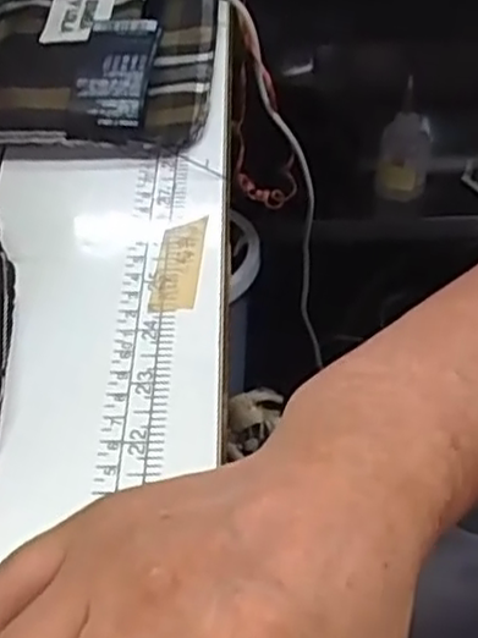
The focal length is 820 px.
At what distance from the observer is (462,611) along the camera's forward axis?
1.340 ft

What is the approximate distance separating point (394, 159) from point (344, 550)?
88.7 centimetres

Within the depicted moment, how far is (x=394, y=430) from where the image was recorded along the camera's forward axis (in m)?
0.243

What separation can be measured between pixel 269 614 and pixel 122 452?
110 millimetres

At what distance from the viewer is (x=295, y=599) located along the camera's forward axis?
0.198m

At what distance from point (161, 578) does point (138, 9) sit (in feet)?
1.072

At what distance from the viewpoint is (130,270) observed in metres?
0.344

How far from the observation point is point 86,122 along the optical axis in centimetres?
38.6

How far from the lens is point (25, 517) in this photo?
0.275 metres

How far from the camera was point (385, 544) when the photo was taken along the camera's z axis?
0.225 metres

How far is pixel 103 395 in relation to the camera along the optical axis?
0.997 ft

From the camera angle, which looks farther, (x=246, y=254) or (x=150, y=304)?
(x=246, y=254)

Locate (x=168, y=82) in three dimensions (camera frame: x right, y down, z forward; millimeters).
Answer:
(-36, -122, 418)

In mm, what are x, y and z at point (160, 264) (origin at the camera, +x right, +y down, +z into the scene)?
(-33, -23, 345)

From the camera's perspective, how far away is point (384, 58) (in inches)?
47.87

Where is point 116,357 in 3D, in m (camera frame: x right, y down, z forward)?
(-0.047, 0.015, 0.315)

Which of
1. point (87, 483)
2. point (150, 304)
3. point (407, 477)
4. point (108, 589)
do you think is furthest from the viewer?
point (150, 304)

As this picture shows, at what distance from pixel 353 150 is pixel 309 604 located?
0.978 metres

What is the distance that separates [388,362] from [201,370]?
7.9cm

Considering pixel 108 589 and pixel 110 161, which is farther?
pixel 110 161

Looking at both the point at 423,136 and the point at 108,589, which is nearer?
the point at 108,589

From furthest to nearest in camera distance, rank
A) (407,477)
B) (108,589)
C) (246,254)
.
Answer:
(246,254)
(407,477)
(108,589)

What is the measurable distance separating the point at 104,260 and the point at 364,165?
832mm
